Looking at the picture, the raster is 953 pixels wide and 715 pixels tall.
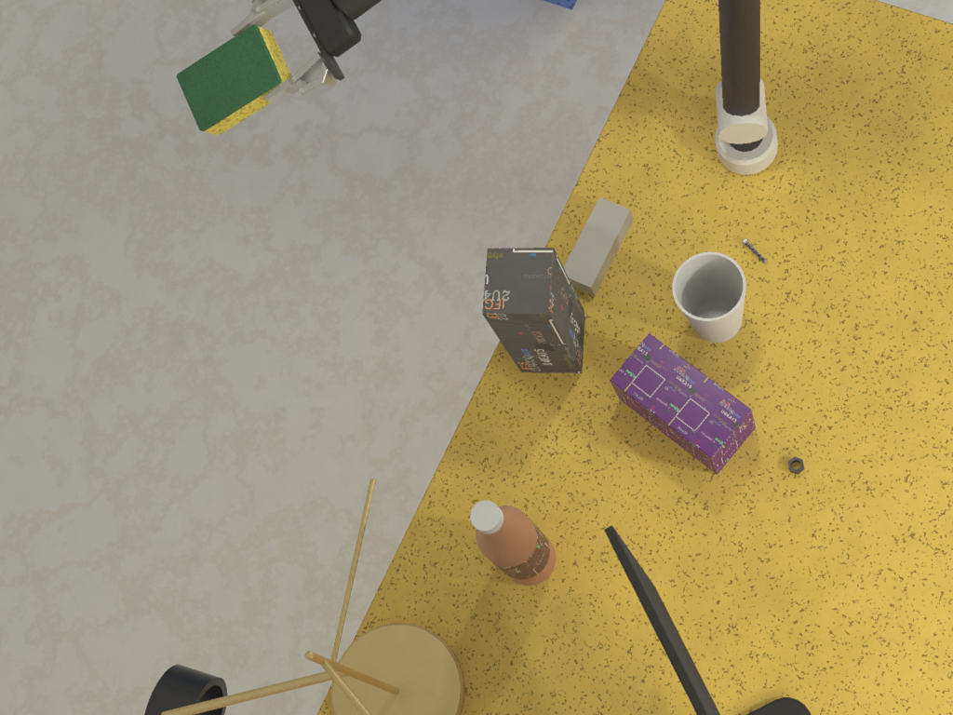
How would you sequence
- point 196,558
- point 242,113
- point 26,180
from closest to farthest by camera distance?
point 242,113, point 196,558, point 26,180

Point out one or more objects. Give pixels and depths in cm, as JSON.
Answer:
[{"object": "cup", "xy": [711, 295], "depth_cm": 186.1}, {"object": "box", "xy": [534, 309], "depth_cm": 168.9}]

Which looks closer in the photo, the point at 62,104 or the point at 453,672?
the point at 453,672

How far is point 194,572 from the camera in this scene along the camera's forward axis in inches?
105.45

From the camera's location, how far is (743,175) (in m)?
1.909

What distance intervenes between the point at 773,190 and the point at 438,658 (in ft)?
2.138

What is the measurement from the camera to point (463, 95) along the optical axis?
9.285 feet

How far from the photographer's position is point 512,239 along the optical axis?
2730 mm

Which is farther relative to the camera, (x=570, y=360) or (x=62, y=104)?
(x=62, y=104)

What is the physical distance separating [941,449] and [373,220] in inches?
50.09

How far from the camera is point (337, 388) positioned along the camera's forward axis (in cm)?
271.9

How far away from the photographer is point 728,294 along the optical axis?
1.849 meters

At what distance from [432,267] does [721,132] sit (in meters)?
1.002

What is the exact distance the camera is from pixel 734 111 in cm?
178.4

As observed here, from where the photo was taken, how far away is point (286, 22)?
2.951 metres

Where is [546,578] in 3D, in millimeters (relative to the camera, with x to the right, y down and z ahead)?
(77, 243, 1819)

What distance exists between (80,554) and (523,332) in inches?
49.49

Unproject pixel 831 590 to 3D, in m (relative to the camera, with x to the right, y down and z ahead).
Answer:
(0.375, 0.247, 1.748)
